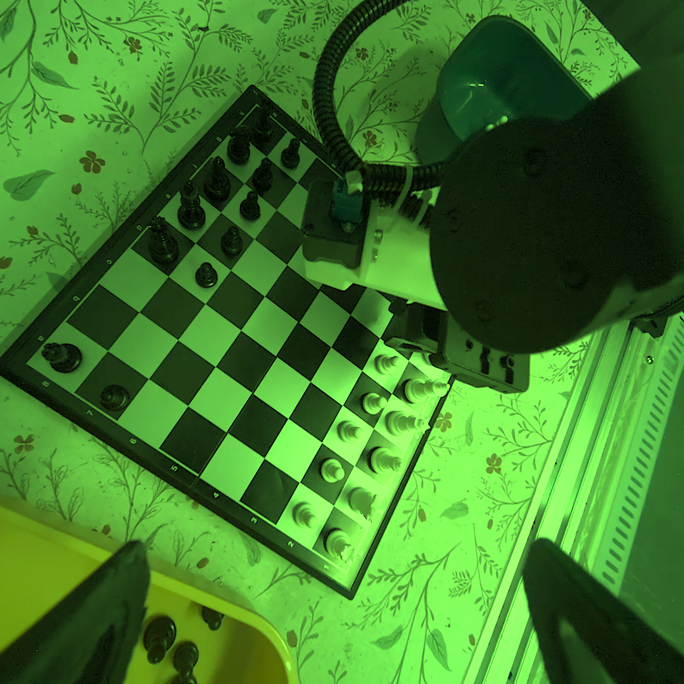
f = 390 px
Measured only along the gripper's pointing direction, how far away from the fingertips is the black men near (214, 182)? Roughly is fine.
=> 258 mm
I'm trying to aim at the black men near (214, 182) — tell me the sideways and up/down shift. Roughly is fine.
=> 90 mm left; 57 mm up
